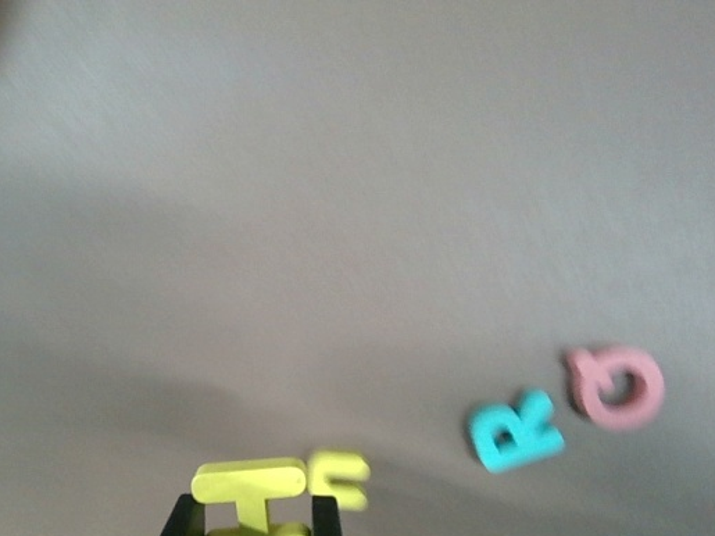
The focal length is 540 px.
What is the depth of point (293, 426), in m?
0.236
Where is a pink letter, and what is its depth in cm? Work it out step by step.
Location: (596, 368)
Edges: (572, 391), (664, 384)
Size in pixels = √((664 - 572)² + (391 - 384)²) = 92 px
Real size ≈ 3.5 cm
Depth = focal length × real size / size in pixels = 540 × 3.5 / 92 = 20.5 cm
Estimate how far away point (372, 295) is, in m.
0.223
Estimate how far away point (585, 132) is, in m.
0.205
